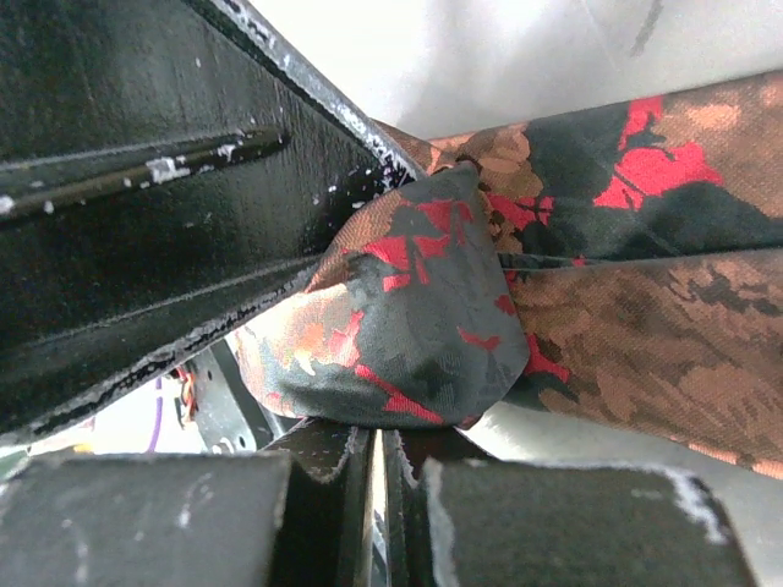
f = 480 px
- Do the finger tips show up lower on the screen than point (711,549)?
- nope
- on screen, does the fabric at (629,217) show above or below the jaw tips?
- above
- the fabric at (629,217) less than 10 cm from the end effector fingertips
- yep
